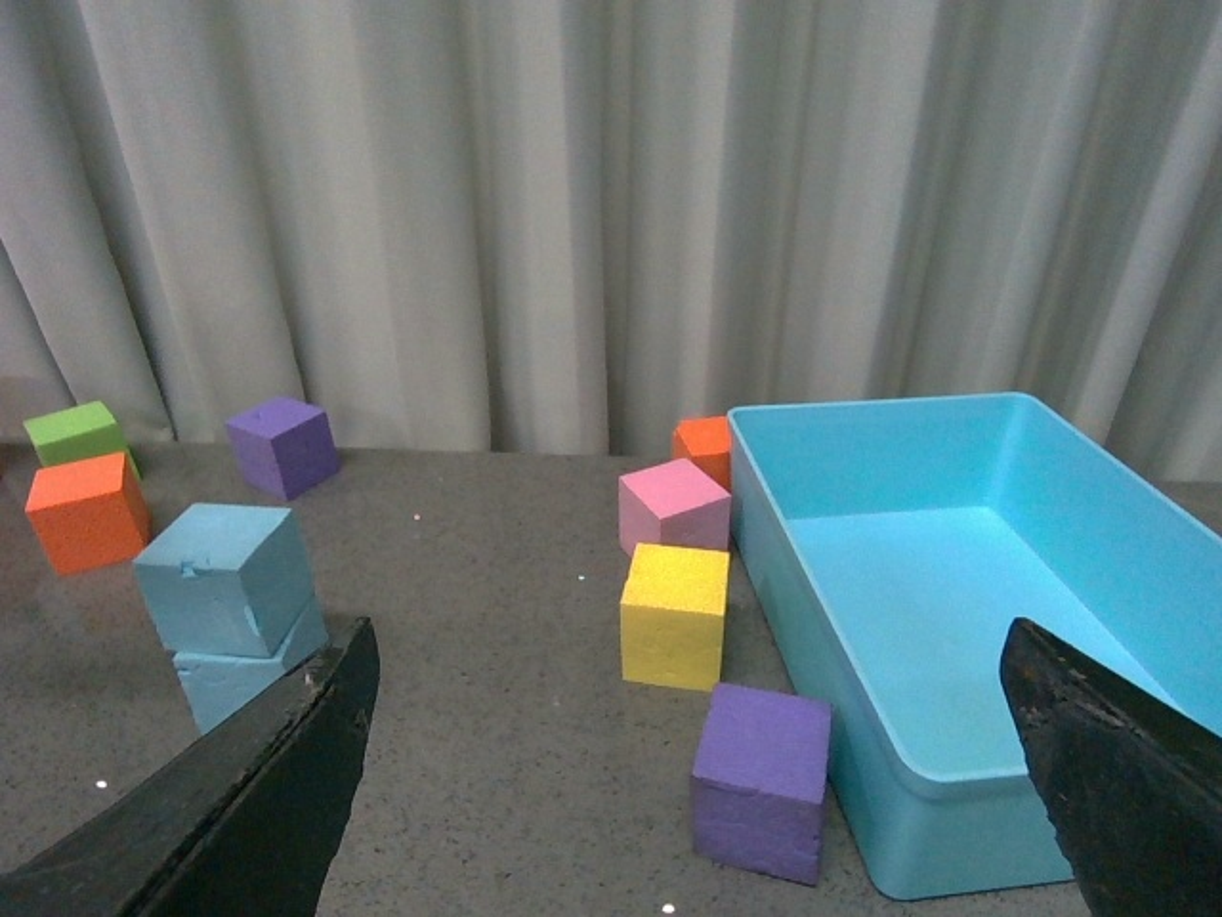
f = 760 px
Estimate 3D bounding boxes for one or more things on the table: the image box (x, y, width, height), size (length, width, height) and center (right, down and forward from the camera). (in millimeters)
- purple cube: [691, 684, 141, 201], [59, 57, 61], [71, 157, 359] mm

